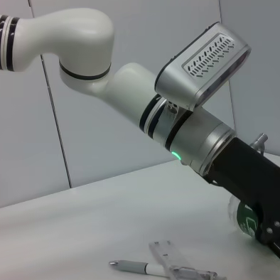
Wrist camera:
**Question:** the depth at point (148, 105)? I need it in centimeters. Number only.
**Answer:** 43.0

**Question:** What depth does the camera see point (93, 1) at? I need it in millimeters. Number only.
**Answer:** 864

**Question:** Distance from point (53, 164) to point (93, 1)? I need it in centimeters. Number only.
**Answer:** 34.0

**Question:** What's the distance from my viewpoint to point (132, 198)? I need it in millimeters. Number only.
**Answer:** 779

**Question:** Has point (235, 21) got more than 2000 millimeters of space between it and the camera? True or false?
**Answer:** False

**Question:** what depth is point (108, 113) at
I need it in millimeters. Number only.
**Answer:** 919

